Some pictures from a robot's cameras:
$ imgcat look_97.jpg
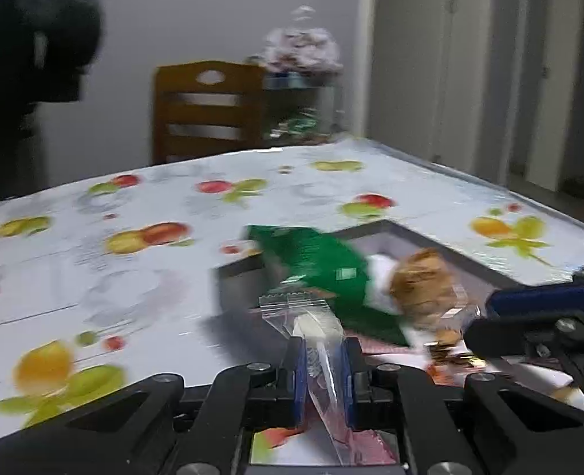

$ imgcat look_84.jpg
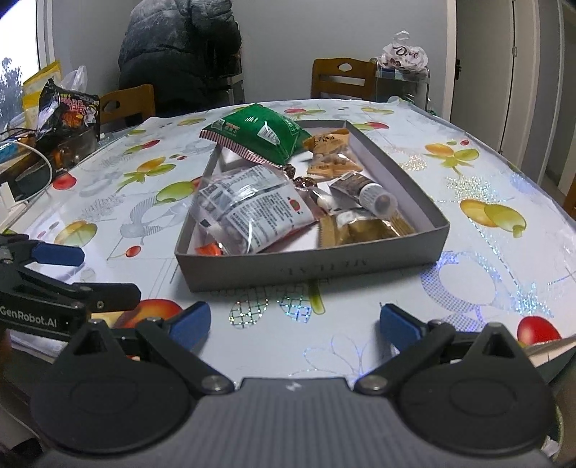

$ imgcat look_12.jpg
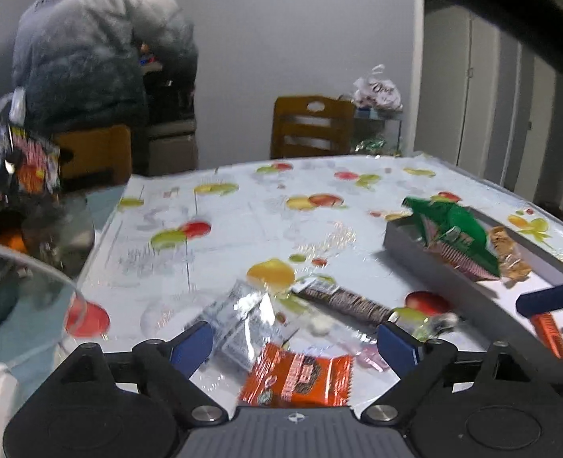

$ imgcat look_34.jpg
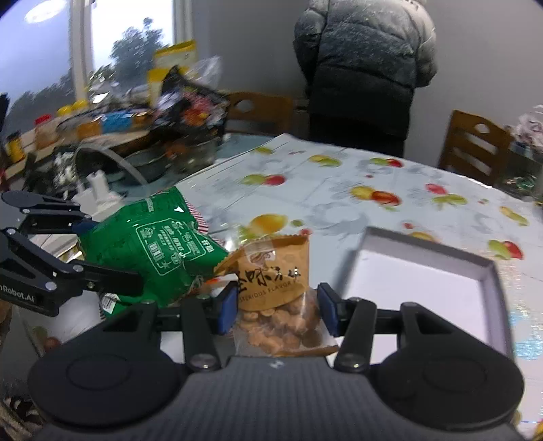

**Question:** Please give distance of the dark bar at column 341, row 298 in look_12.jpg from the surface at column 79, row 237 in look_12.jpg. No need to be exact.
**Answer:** About 13 in.

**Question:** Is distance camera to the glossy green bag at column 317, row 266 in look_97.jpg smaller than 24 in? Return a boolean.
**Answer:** True

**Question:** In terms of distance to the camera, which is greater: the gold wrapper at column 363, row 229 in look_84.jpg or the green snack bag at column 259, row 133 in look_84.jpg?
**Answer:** The green snack bag.

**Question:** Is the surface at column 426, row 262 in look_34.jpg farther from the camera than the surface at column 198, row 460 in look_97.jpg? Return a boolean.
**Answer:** True

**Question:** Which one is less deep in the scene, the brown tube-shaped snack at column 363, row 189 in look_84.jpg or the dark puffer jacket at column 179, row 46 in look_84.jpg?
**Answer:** The brown tube-shaped snack.

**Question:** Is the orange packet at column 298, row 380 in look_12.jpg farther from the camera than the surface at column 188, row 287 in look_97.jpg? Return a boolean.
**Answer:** False

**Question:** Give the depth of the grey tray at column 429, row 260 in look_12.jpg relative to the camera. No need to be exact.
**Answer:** About 11 in.

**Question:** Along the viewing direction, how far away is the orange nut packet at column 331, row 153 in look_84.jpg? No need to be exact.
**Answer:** About 12 in.

